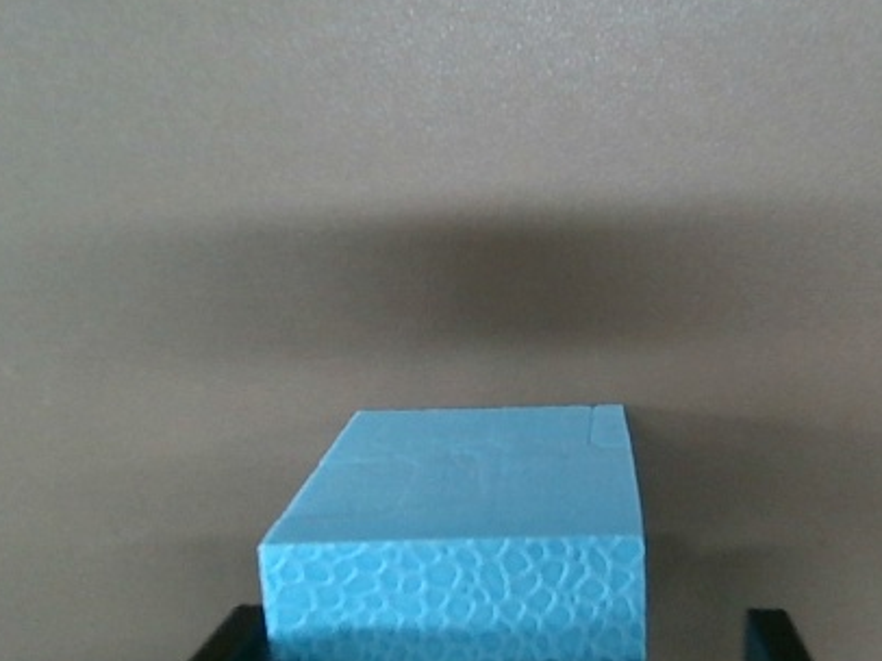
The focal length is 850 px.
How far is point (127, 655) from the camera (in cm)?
19.9
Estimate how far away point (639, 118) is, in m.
0.17
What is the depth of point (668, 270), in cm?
17.6
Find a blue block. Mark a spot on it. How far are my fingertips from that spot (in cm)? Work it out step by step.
Where the fingertips would meet: at (514, 630), depth ≈ 16.4 cm
Blue block: at (452, 568), depth ≈ 12.7 cm
Forward = object depth − fingertip depth = 12.7 − 16.4 = -3.7 cm
Right of the fingertips ≈ -0.7 cm
Down from the fingertips ≈ -2.3 cm
Straight-line distance = √(forward² + right² + down²) = √((-3.7)² + (-0.7)² + (-2.3)²) = 4.4 cm
